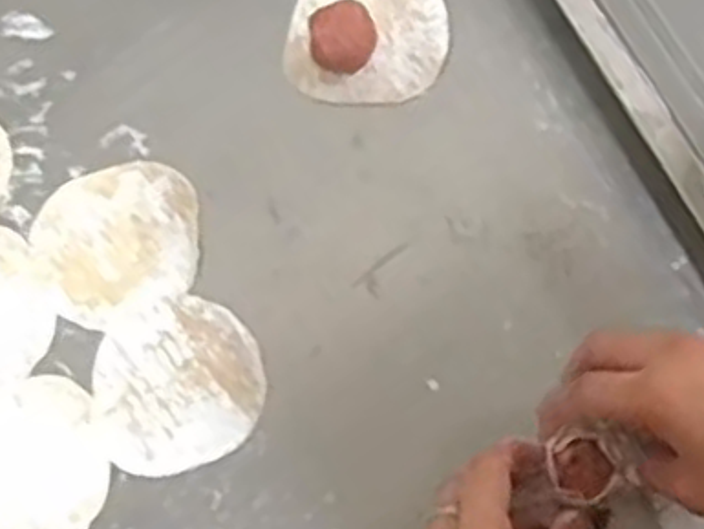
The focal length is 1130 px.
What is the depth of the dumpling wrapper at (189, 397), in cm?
53.4
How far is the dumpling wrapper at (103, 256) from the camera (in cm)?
55.7
